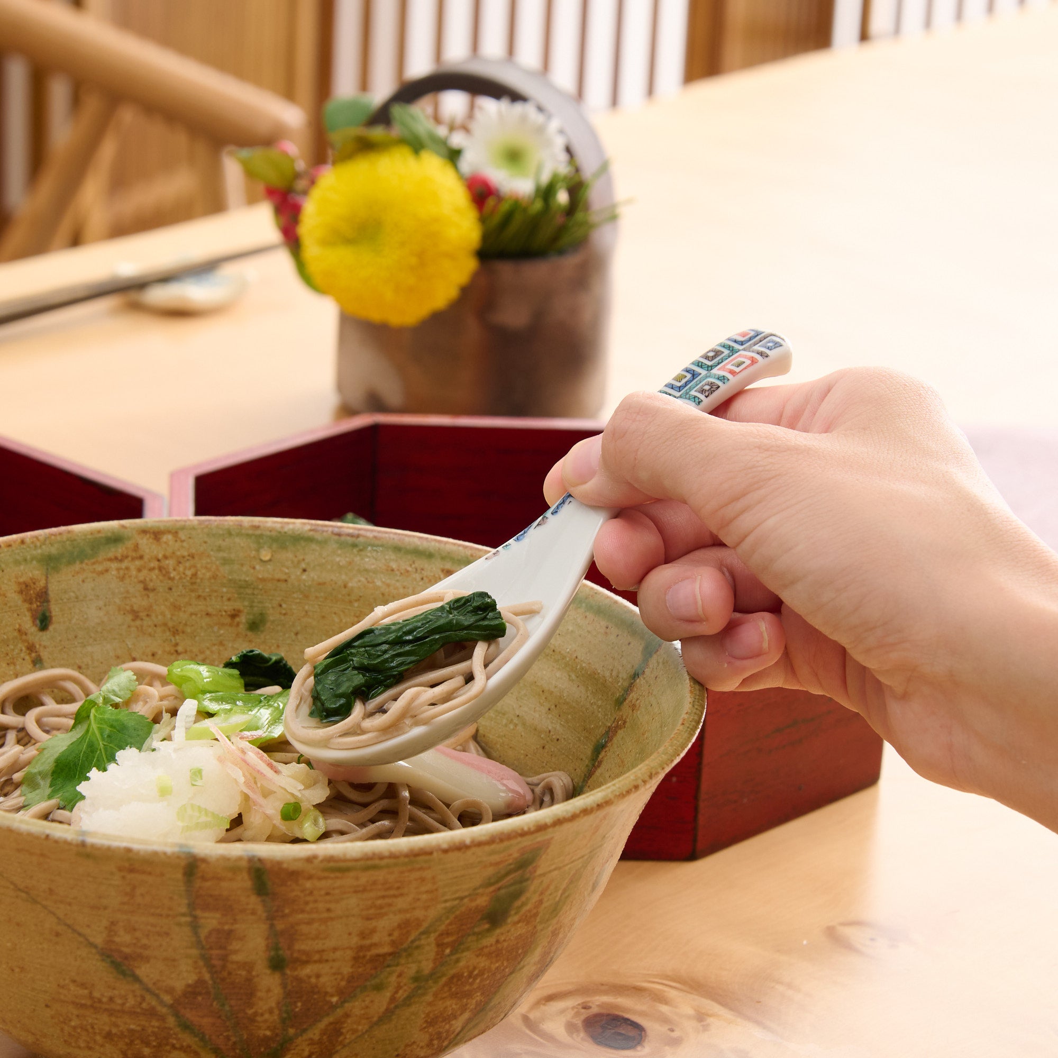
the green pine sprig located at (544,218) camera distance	833 mm
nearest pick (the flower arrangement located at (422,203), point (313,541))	Point (313,541)
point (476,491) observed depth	750 mm
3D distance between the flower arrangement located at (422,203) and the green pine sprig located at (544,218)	68 mm
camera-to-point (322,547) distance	598 mm
